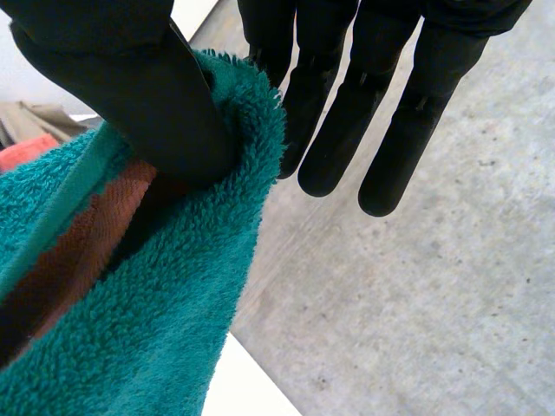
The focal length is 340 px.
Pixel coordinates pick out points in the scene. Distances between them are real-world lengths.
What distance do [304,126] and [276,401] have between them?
24.24 inches

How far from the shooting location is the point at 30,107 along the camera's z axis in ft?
2.021

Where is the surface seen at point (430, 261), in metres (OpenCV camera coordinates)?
(0.276, 0.099, 0.602)

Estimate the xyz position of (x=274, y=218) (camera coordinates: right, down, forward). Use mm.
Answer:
(0, 29, 730)

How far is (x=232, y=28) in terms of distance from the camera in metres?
0.863

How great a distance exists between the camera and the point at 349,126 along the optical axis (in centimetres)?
14.7

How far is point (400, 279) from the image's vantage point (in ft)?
2.022

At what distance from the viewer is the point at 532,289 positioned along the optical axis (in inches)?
21.19

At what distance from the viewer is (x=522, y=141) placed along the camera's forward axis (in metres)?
0.577

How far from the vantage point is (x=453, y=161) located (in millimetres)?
614

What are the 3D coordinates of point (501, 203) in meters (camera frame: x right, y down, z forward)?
(0.385, -0.003, 0.574)

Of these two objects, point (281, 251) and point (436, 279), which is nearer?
point (436, 279)

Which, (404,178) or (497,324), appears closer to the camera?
(404,178)

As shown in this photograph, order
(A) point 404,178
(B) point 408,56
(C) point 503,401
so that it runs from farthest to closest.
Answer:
(B) point 408,56, (C) point 503,401, (A) point 404,178

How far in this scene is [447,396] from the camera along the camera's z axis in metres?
0.558

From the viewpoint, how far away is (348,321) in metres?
0.639

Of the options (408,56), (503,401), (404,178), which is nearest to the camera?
(404,178)

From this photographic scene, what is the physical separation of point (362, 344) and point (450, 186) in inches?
12.89

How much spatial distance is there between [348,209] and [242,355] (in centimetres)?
36.0

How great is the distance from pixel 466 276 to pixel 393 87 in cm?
37.9

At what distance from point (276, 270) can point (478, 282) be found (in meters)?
0.367

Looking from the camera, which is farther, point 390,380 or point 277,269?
point 277,269

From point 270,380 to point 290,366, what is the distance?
0.052m
